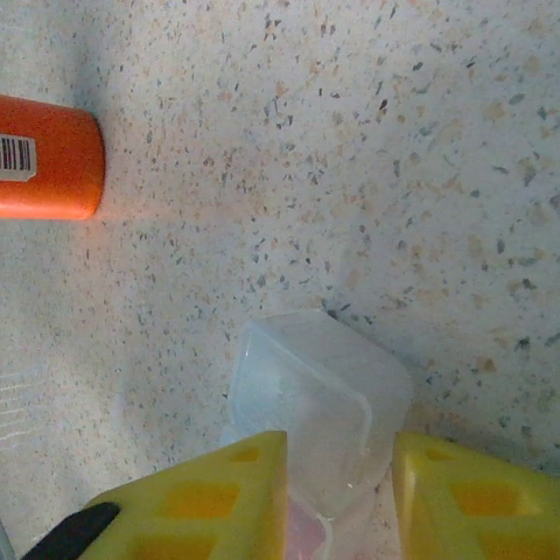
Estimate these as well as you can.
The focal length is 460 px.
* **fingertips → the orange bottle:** 17.6 cm
